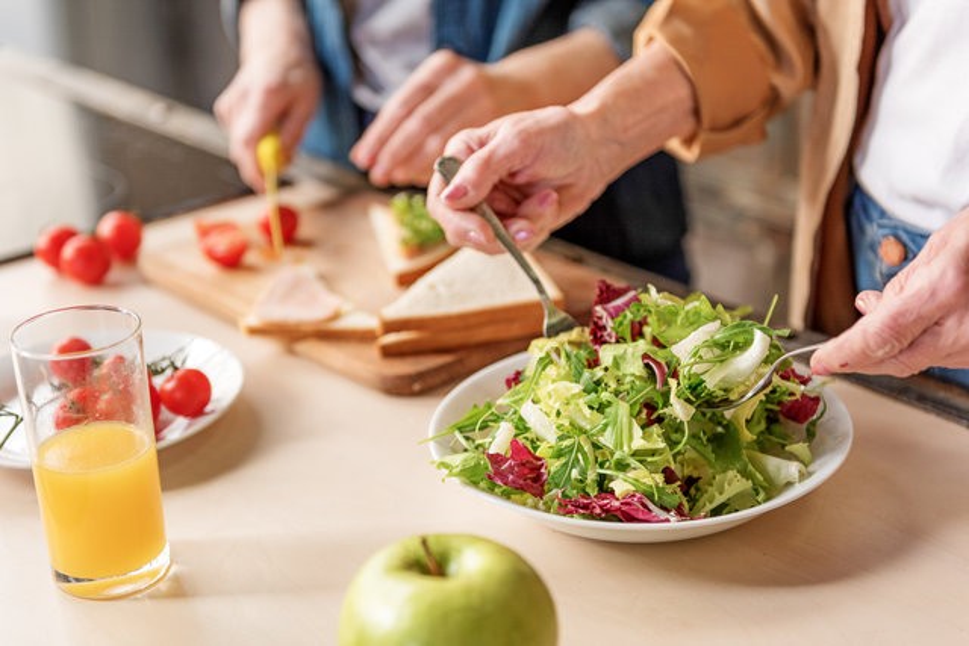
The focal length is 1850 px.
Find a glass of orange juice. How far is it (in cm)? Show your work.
Location: (93, 448)
Edge pixels: (71, 309), (117, 596)
Size in the image = sqrt((117 - 71)**2 + (596 - 309)**2) = 291 px
Physical size ~ 15.3 cm
Distance from the camera = focal length * physical size / size in the image = 1850 * 15.3 / 291 = 97.3 cm
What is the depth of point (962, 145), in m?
1.117
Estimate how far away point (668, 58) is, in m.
1.258
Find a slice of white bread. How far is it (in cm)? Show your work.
Location: (465, 304)
Edge pixels: (380, 326), (554, 283)
Size in the image = sqrt((554 - 380)**2 + (326 - 283)**2) = 179 px
Physical size ~ 12.3 cm
Distance from the camera = focal length * physical size / size in the image = 1850 * 12.3 / 179 = 127.1 cm
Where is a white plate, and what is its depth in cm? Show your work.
Location: (618, 531)
Edge pixels: (433, 441), (818, 486)
Size in the image = sqrt((818 - 433)**2 + (486 - 441)**2) = 388 px
Physical size ~ 22.1 cm
Distance from the camera = focal length * physical size / size in the image = 1850 * 22.1 / 388 = 105.4 cm
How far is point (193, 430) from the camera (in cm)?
111.6
